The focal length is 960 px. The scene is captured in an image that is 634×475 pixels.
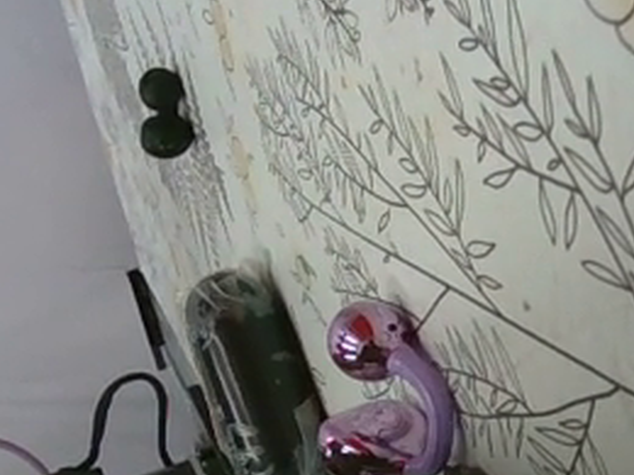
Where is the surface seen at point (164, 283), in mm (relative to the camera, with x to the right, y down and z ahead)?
(-91, 29, 580)

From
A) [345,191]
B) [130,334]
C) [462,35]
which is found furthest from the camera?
[130,334]

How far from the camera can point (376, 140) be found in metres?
0.14

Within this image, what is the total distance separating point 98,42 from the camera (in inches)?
20.11

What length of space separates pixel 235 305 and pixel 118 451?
2.192 feet

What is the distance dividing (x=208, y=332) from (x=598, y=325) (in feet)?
0.51

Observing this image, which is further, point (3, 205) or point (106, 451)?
point (106, 451)

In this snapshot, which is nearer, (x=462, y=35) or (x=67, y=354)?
(x=462, y=35)

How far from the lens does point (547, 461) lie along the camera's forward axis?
11.3 centimetres

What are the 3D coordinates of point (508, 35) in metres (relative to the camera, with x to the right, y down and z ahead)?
(0.018, -0.019, 0.095)

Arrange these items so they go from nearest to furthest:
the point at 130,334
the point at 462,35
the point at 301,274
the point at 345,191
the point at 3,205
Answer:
the point at 462,35, the point at 345,191, the point at 301,274, the point at 3,205, the point at 130,334

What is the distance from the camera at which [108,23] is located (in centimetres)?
44.2

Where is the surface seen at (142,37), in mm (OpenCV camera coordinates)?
(-61, -69, 351)

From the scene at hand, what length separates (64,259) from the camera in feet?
2.65

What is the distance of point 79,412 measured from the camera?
84.4 centimetres

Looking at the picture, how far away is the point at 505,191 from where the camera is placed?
104 mm

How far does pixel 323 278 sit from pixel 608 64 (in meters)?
0.12

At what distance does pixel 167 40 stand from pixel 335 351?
0.17 m

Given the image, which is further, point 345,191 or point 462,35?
point 345,191

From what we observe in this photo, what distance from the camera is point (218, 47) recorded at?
22.9cm

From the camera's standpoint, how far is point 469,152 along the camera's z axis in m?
0.11

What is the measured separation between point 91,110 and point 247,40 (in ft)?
2.00
